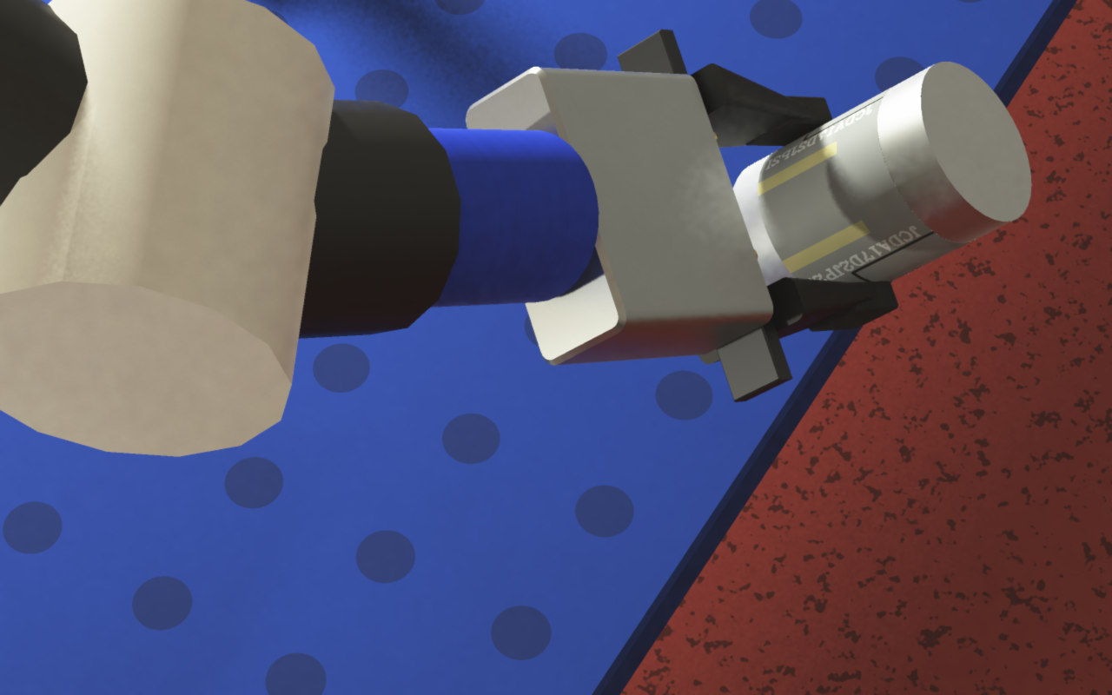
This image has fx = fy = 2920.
* **depth at the spot at 318,568:** 96.9 cm
* **measured depth of the bottle seen at 889,182:** 78.9 cm
* **the bottle seen at 889,182 to the spot at 751,213 dist:** 4.7 cm
* **deeper object, the spot at 56,89 vs the spot at 751,213:** the spot at 751,213
